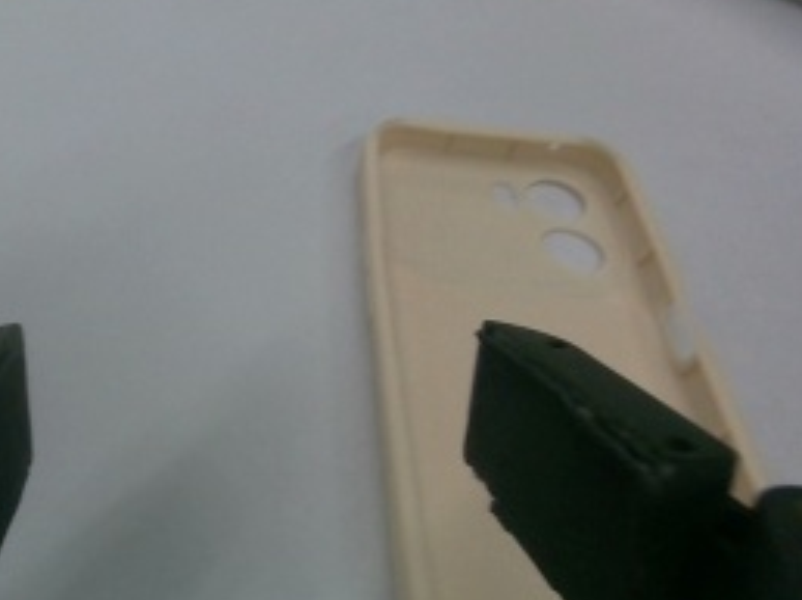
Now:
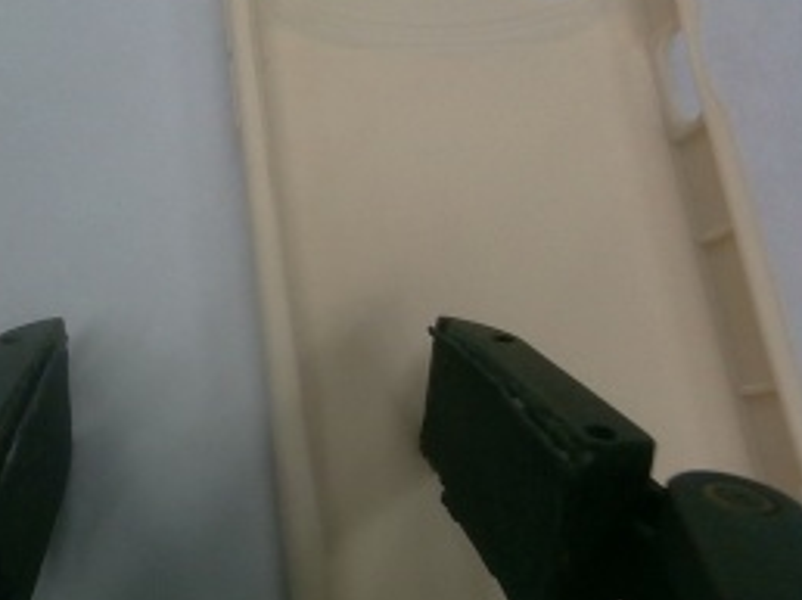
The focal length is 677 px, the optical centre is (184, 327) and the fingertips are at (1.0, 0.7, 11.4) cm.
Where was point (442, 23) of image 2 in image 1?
[508, 278]
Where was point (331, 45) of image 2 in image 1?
[433, 280]
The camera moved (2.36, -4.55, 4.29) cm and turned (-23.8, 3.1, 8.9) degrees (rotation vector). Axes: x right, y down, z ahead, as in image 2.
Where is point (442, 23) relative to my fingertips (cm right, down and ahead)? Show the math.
In image 1: (508, 278)
Lens distortion: small
Corrected for the turn = (508, 278) rotated by (23.8, -3.1, -8.9) degrees = (470, -82)
Disparity in y = -82 - 23 = -105 px
Pixels from centre = -82 - 327 = -409 px
Depth = (focal length * move down - pixels from centre * move ahead) / disparity = (677 * (-4.55) - (-409) * 4.29) / (-105) = (-3080.35 - (-1754.61)) / (-105) = -1325.74 / (-105) = 12.6 cm
Right of the camera = (x - centre x) * depth / focal length = (442 - 184) * 12.6 / 677 = 4.8 cm
Down from the camera = (y - centre y) * depth / focal length = (23 - 327) * 12.6 / 677 = -5.7 cm
From the fingertips = (right, down, depth) - fingertips = (4.8, -5.7, 12.6) - (1.0, 0.7, 11.4) = (3.8, -6.4, 1.2) cm
Between the fingers? no
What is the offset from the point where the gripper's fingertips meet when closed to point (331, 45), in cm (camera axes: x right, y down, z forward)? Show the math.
In image 1: (433, 280)
Lens distortion: small
Corrected for the turn = (433, 280) rotated by (23.8, -3.1, -8.9) degrees = (388, -67)
Disparity in y = -67 - 45 = -112 px
Pixels from centre = -67 - 327 = -394 px
Depth = (focal length * move down - pixels from centre * move ahead) / disparity = (677 * (-4.55) - (-394) * 4.29) / (-112) = (-3080.35 - (-1690.26)) / (-112) = -1390.09 / (-112) = 12.4 cm
Right of the camera = (x - centre x) * depth / focal length = (331 - 184) * 12.4 / 677 = 2.7 cm
Down from the camera = (y - centre y) * depth / focal length = (45 - 327) * 12.4 / 677 = -5.2 cm
From the fingertips = (right, down, depth) - fingertips = (2.7, -5.2, 12.4) - (1.0, 0.7, 11.4) = (1.7, -5.9, 1.0) cm
Between the fingers? no
